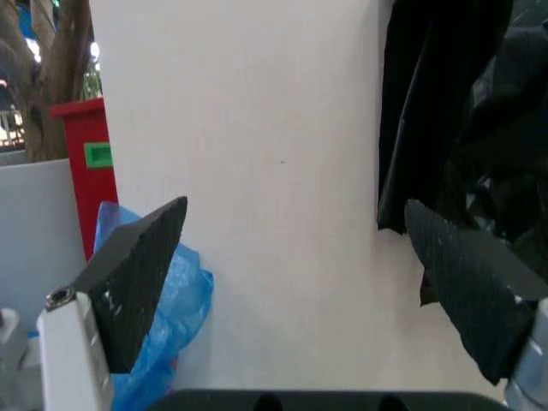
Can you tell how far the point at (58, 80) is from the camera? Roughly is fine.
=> 75 cm
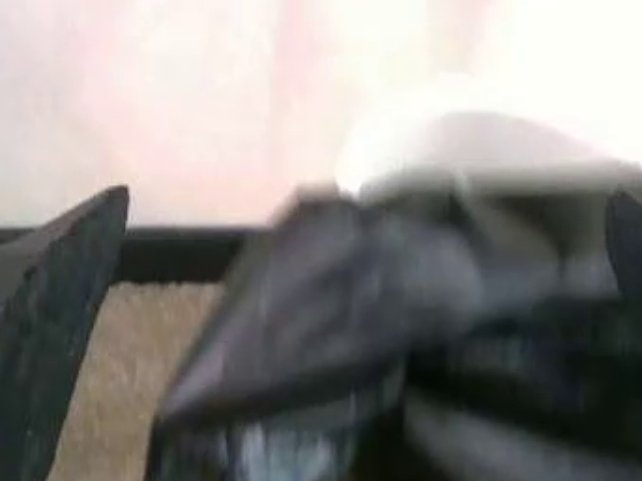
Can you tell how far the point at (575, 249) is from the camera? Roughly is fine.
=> 22 cm
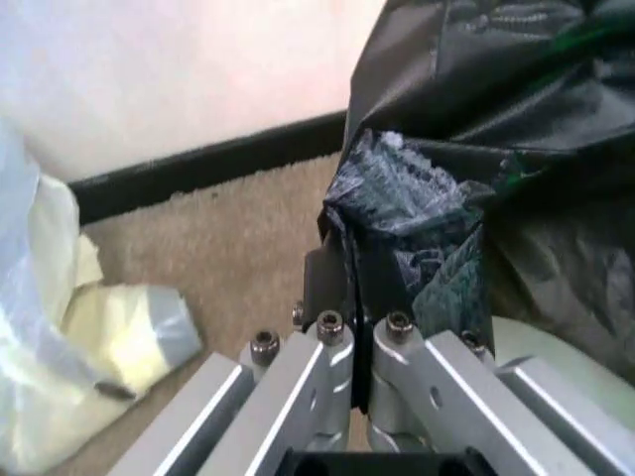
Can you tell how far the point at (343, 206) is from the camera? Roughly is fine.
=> 13 cm
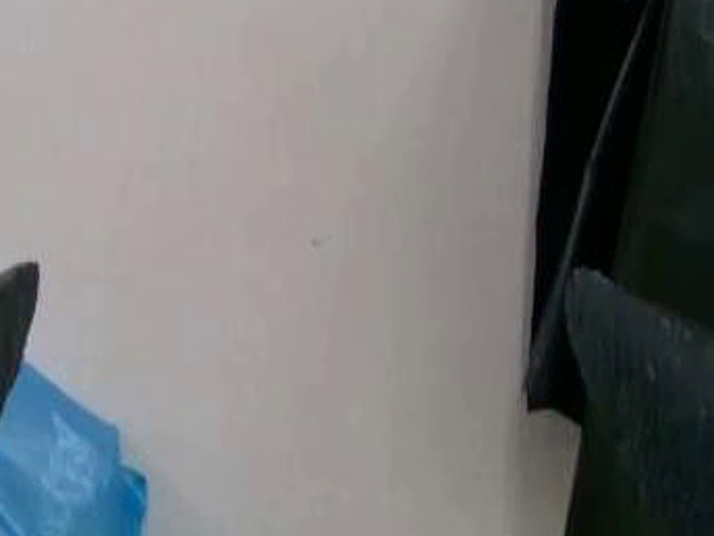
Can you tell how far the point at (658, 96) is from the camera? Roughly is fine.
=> 39 cm
